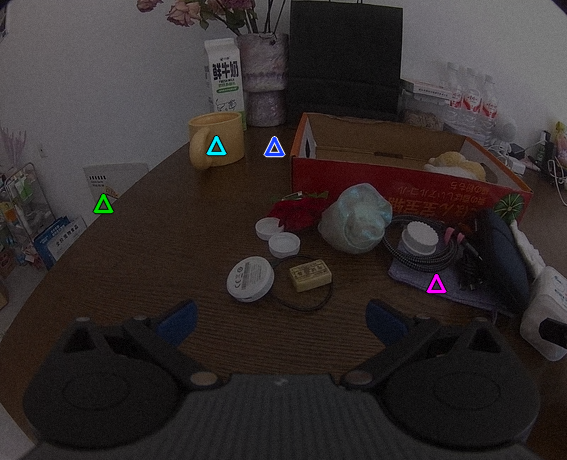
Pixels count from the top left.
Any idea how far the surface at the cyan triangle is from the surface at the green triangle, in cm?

98.6 cm

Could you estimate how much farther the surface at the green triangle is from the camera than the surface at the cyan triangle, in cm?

64.7 cm

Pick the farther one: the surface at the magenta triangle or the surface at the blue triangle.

the surface at the blue triangle

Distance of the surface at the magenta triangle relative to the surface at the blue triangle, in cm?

38.9 cm

